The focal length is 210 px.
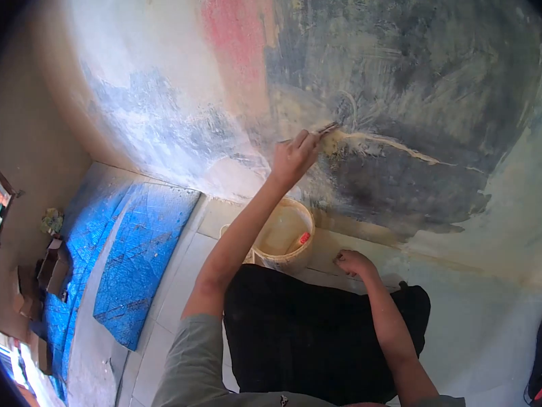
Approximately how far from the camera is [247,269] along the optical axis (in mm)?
531

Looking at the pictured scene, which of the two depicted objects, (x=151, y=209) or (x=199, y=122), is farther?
(x=151, y=209)

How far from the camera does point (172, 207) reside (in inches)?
33.42

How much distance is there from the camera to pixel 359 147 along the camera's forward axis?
389 millimetres

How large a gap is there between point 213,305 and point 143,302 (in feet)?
1.862

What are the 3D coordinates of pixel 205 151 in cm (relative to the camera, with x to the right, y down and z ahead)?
(-20.9, -16.5, 62.4)

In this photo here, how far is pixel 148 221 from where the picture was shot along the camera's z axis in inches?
33.13

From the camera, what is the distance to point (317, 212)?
654 mm

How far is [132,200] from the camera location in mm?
930

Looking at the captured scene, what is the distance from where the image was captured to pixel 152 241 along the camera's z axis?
2.540 feet

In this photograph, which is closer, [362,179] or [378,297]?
[378,297]

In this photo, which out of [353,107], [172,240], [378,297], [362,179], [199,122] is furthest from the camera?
[172,240]

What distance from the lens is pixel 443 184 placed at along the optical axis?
0.342 metres

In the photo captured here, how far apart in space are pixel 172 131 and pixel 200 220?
0.377 meters

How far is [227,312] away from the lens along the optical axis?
0.474m

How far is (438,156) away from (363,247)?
0.455 meters

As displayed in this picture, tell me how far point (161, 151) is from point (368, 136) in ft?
2.414

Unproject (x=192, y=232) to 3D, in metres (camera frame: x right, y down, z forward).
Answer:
(-0.315, 0.114, 0.795)

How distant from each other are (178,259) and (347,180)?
2.156 ft

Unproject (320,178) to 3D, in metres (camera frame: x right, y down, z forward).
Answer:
(0.126, -0.063, 0.519)

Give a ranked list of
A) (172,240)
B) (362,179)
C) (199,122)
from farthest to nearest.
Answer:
(172,240) → (199,122) → (362,179)

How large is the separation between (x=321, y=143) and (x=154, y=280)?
29.21 inches
